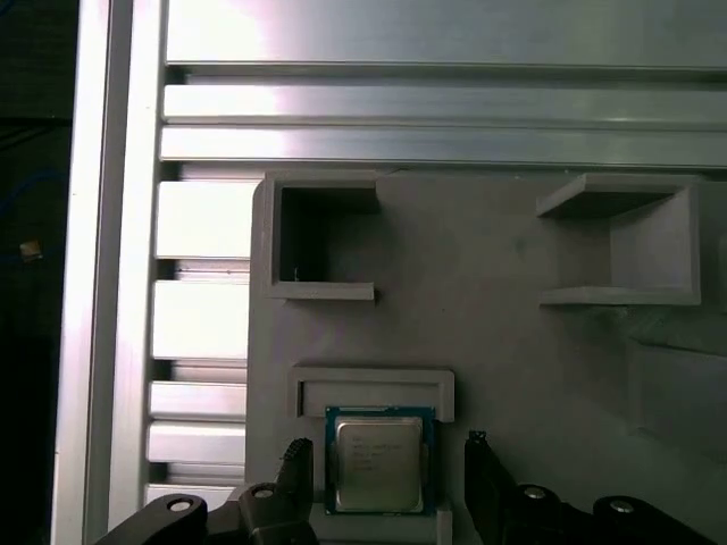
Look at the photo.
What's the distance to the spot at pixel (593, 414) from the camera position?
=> The spot at pixel (593, 414) has a depth from the camera of 16.4 cm.
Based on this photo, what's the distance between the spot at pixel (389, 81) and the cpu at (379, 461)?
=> A straight line from the spot at pixel (389, 81) to the cpu at (379, 461) would be 14.6 cm long.
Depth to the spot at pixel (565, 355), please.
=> Judging by eye, the spot at pixel (565, 355) is 16.5 cm from the camera.
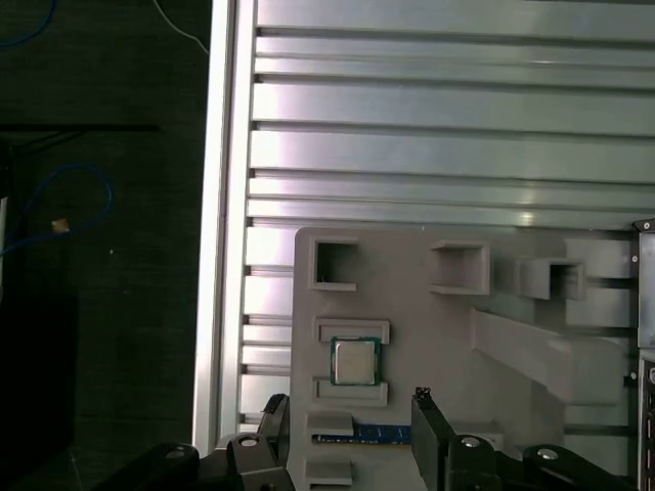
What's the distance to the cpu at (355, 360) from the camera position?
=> The cpu at (355, 360) has a depth from the camera of 30.5 cm.
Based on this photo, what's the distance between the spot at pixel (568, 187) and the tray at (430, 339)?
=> A straight line from the spot at pixel (568, 187) to the tray at (430, 339) would be 17.0 cm long.
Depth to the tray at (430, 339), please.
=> Judging by eye, the tray at (430, 339) is 32.0 cm from the camera.
